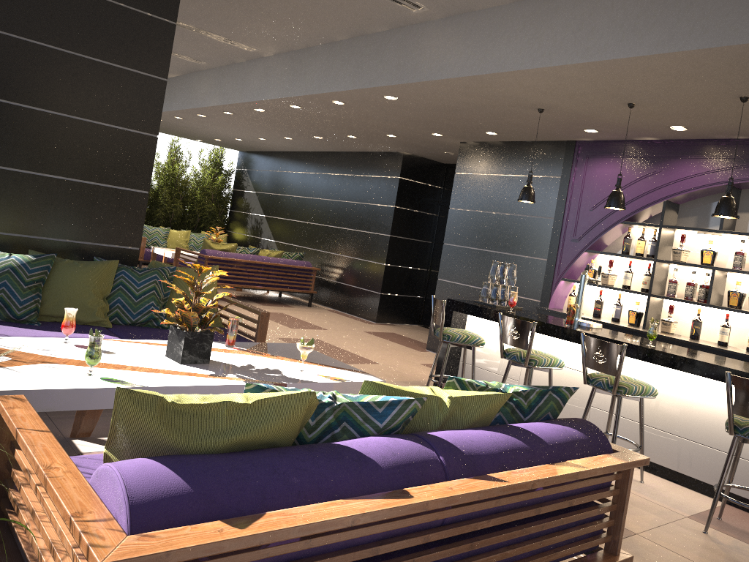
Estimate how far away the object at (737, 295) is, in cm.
577.8
